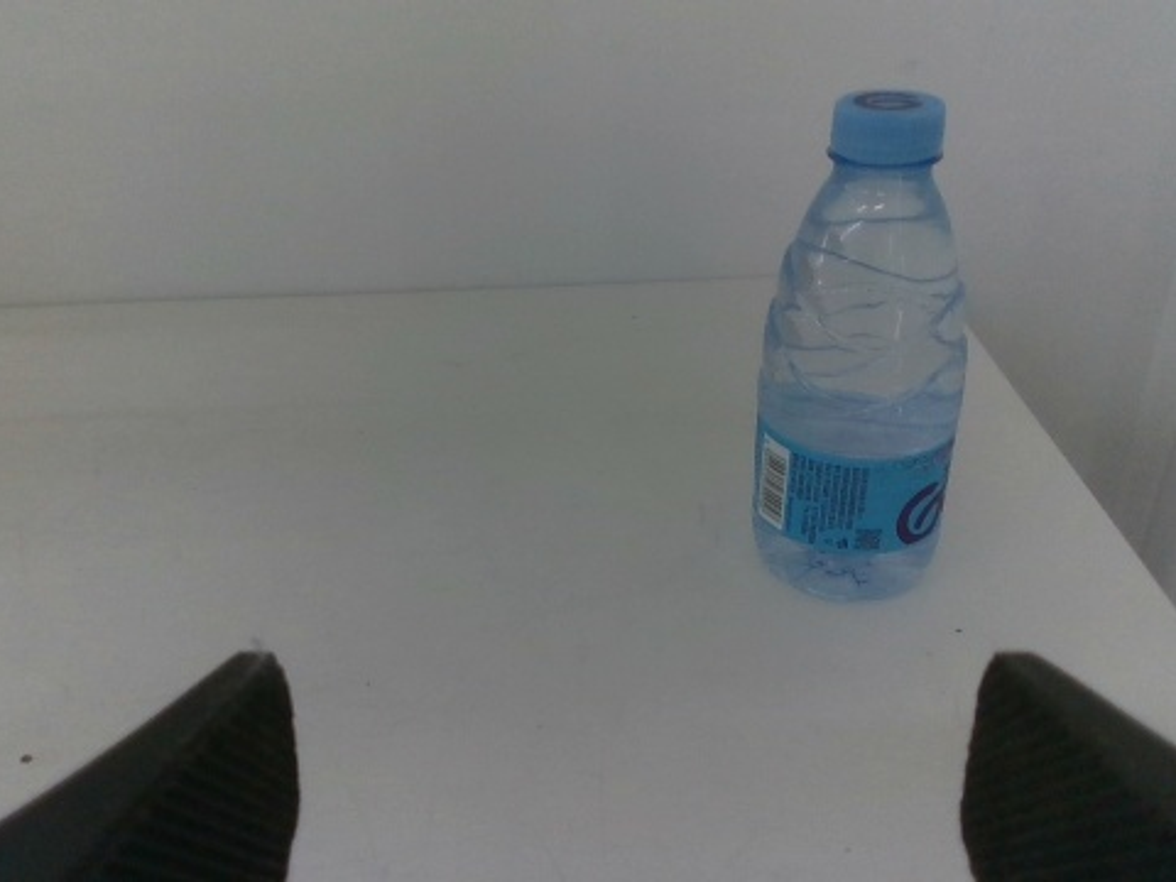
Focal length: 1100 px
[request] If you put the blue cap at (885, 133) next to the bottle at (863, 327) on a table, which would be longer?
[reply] the bottle
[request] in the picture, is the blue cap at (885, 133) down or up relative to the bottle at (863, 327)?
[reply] up
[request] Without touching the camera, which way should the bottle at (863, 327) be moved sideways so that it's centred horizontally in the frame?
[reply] left
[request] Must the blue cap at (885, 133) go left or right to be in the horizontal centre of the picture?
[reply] left
